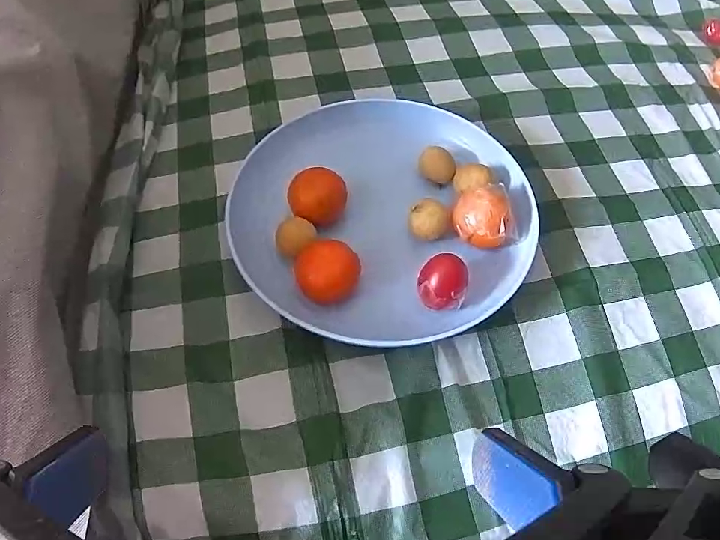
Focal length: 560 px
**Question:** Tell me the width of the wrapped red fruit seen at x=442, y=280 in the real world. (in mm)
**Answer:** Best guess: 30 millimeters.

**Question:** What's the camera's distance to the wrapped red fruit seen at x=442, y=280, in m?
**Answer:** It's roughly 0.307 meters from the lens.

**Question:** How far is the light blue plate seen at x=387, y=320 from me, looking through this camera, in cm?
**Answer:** About 32.2 centimeters.

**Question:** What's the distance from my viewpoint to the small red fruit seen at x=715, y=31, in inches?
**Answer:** 16.3 inches.

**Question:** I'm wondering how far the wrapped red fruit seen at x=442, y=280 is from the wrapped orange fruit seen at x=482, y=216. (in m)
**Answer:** I get 0.051 meters.

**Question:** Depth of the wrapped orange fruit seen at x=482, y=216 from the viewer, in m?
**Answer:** 0.320 meters or so.

